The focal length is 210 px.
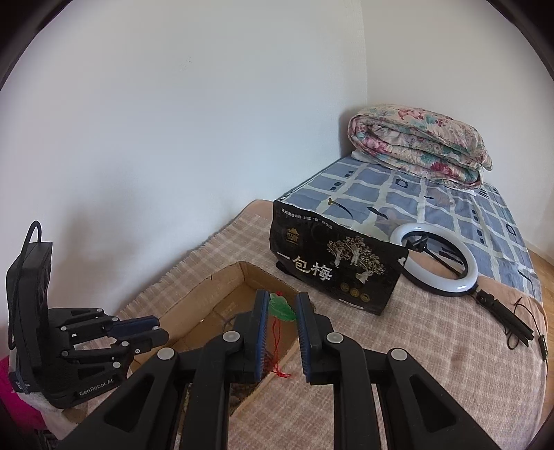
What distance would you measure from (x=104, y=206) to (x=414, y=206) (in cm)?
85.2

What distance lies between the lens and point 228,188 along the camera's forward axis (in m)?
0.53

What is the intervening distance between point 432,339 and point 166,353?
0.39 metres

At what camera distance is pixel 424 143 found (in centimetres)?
73.1

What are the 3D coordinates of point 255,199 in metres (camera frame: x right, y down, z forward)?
(-0.071, -0.122, 0.629)

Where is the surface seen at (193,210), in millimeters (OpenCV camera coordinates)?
(-198, -70, 467)

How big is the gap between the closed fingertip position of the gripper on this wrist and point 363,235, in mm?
192

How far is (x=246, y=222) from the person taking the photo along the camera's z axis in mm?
561

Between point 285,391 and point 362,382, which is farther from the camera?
point 285,391

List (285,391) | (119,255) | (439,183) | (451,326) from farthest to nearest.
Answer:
(439,183) > (119,255) > (451,326) > (285,391)

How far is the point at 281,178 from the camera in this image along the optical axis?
69.9 cm

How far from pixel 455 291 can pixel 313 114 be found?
2.435ft

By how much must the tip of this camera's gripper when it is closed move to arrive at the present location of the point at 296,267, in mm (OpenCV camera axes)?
(31, 13, 257)

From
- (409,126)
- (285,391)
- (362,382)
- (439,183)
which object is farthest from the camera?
(439,183)

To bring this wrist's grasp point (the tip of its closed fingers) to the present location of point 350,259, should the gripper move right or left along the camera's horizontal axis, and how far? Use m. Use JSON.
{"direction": "right", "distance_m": 0.109}

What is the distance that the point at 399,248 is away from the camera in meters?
0.25

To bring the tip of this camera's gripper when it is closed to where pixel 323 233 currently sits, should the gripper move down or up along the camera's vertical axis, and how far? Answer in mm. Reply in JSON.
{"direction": "up", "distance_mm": 48}

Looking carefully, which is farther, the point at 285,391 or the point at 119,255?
the point at 119,255

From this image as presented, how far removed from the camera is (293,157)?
71.1cm

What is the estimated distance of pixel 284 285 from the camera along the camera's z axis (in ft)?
1.05

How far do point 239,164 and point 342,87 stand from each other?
2.412 ft

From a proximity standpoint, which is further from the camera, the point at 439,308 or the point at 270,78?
the point at 270,78

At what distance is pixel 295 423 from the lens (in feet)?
0.67

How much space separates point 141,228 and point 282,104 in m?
0.53

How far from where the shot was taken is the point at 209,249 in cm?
48.6

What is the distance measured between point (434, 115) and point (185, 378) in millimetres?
1141

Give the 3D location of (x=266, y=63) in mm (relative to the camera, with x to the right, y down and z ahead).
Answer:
(-33, -493, 441)
